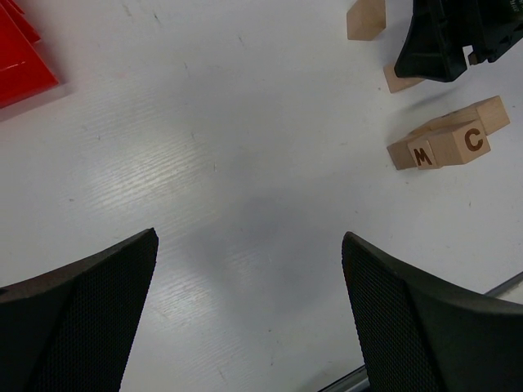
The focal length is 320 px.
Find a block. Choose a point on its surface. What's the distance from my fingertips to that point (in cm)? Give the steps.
Where the fingertips would meet: at (247, 236), depth ~ 14.9 cm
Block: at (365, 15), depth ~ 32.5 cm
Ahead = object depth - fingertip depth = 32.5 - 14.9 = 17.6 cm
Right of the fingertips ~ 11.4 cm
Down from the fingertips ~ -20.5 cm
Distance = sqrt(ahead**2 + right**2 + down**2) = sqrt(17.6**2 + 11.4**2 + (-20.5)**2) = 29.3 cm
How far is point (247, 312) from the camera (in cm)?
33.7
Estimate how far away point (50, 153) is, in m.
0.30
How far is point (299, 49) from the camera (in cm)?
34.4
